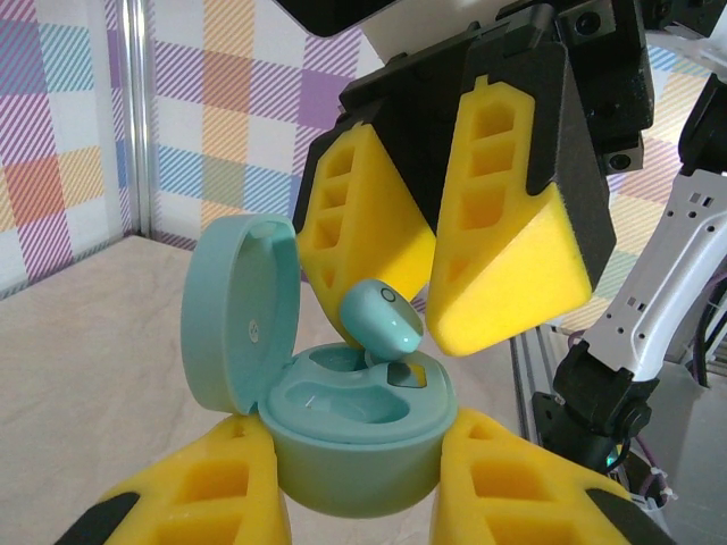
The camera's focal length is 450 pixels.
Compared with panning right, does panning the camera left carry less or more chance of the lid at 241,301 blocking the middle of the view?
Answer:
more
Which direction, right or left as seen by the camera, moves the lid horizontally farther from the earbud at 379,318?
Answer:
left
